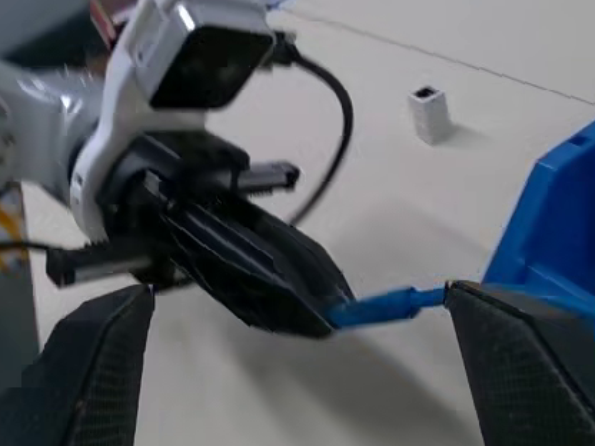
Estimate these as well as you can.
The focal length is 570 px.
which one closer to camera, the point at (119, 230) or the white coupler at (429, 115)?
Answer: the point at (119, 230)
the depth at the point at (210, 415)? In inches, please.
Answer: approx. 11.2 inches
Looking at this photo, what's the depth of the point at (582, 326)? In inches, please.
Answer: approx. 3.1 inches
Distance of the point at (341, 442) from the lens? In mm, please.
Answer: approx. 251 millimetres
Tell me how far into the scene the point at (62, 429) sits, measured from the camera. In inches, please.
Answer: approx. 2.3 inches
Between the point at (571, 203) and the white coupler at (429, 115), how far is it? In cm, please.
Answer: approx. 18.2 centimetres
